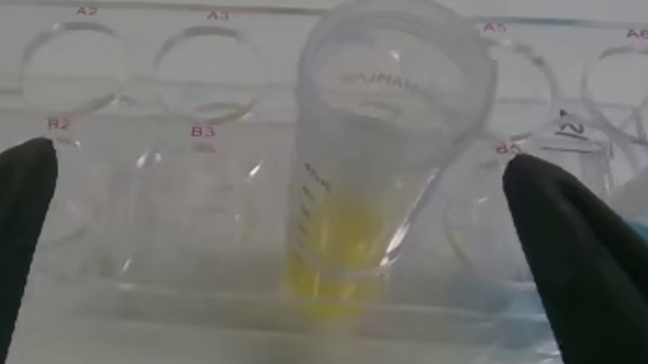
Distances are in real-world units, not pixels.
The point at x=139, y=98 is how far from the point at x=277, y=77?
Answer:
2.1 inches
Tell me the distance between the camera and the point at x=462, y=66.
Answer:
4.1 inches
Can you estimate how far the point at x=422, y=239 is from the point at x=462, y=66?
Answer:
4.3 inches
